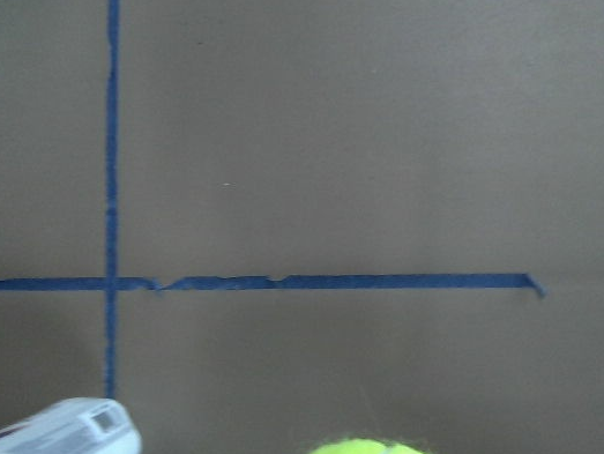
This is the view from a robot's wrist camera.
Query: Camera distance of the spot at pixel (330, 289) in cm?
Result: 39 cm.
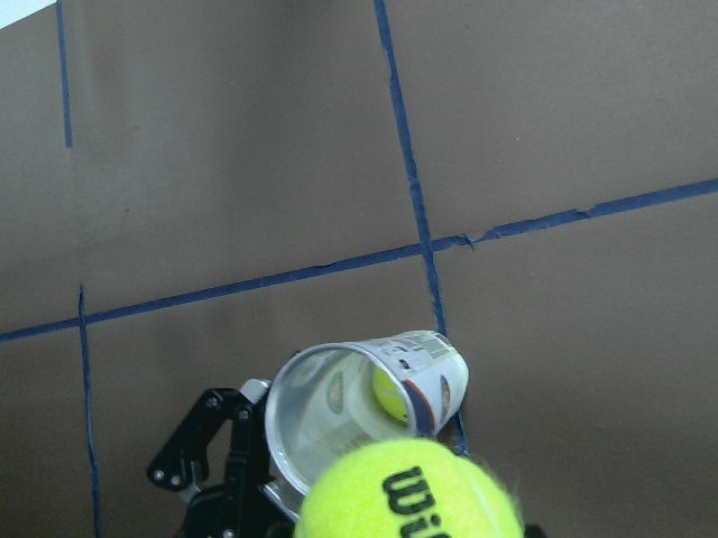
Query: Camera distance of the spot at pixel (209, 152) in cm?
Result: 55 cm.
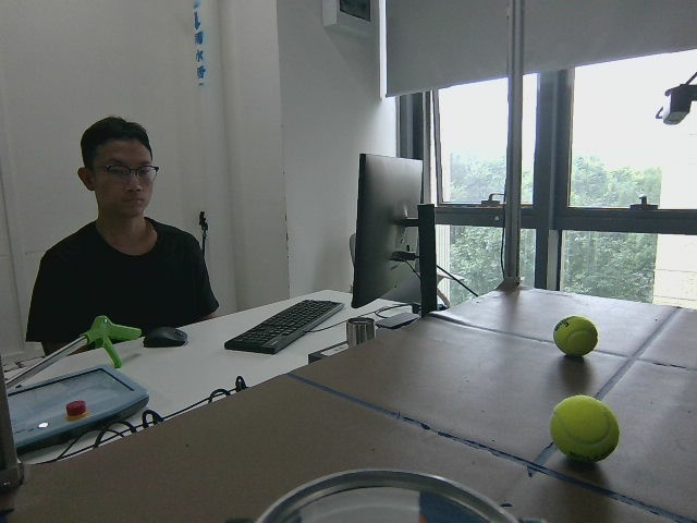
Query: Camera distance of the spot at pixel (438, 337) in cm?
Result: 96 cm.
